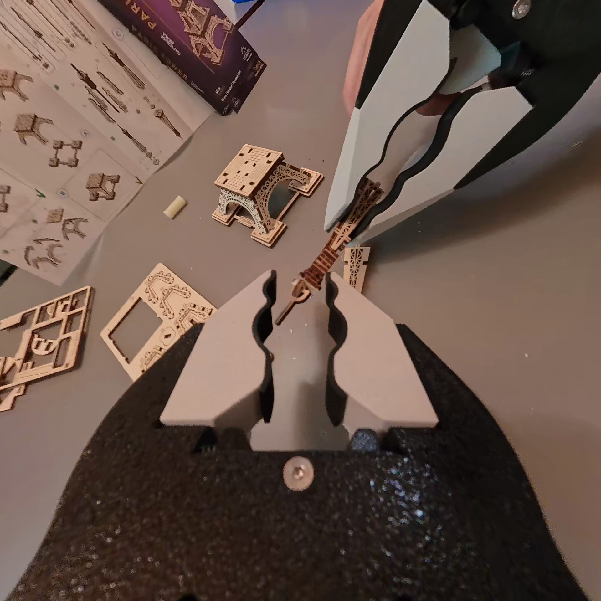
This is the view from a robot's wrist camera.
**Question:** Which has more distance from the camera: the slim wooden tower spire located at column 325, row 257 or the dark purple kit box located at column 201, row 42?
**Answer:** The dark purple kit box, it's more distant.

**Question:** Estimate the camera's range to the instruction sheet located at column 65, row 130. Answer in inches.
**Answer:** Around 10.5 inches.

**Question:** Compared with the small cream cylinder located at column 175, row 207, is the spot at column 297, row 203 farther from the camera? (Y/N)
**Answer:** N.

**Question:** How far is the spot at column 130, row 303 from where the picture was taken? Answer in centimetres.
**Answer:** The spot at column 130, row 303 sits about 24.8 centimetres away.

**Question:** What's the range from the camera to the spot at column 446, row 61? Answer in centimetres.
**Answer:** The spot at column 446, row 61 sits about 10.8 centimetres away.

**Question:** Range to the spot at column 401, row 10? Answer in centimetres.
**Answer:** Estimated at 10.2 centimetres.

